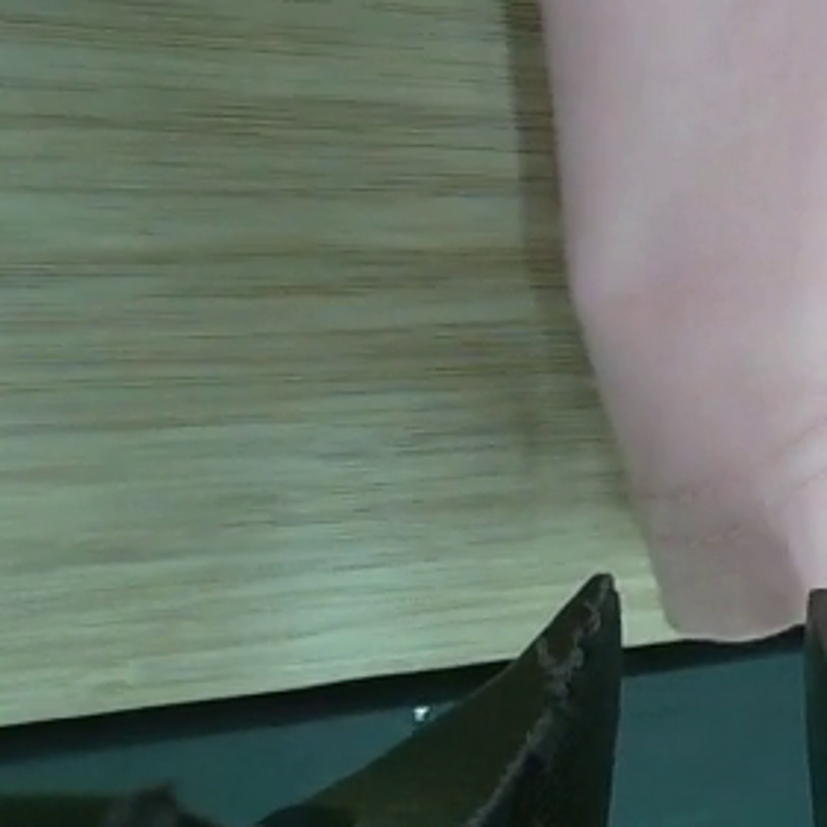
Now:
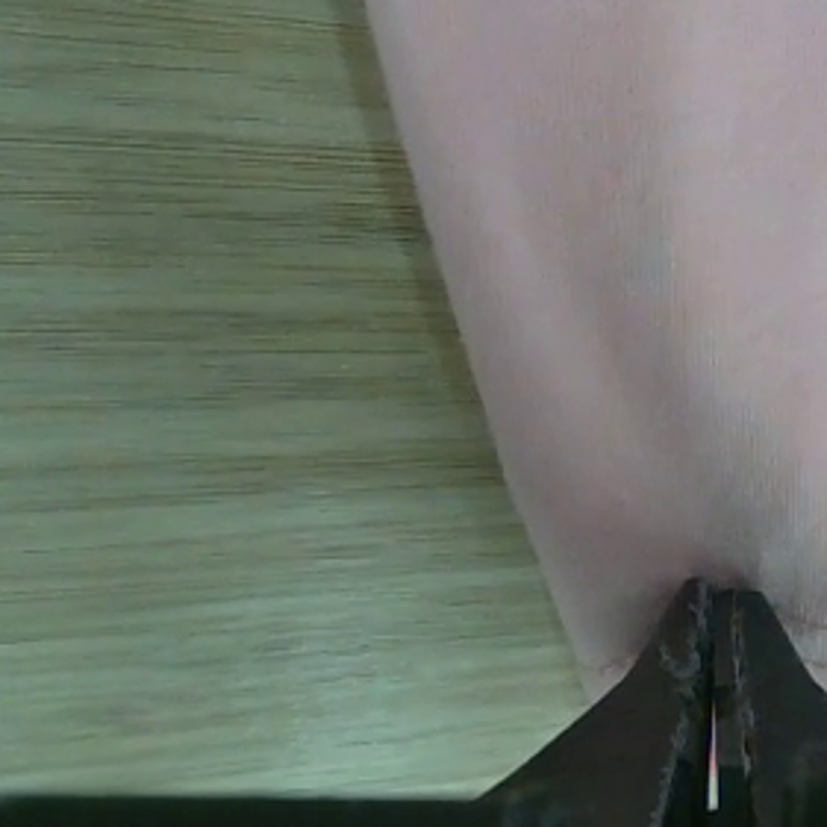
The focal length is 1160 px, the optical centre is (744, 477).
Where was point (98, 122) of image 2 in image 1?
out of view
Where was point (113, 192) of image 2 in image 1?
out of view
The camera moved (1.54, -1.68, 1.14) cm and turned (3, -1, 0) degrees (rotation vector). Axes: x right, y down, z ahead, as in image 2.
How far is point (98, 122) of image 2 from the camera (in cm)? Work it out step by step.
Match in image 1: out of view, so can't triangulate
Estimated depth ≈ 10.0 cm
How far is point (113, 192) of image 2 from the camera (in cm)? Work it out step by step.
Match in image 1: out of view, so can't triangulate
Estimated depth ≈ 10.4 cm
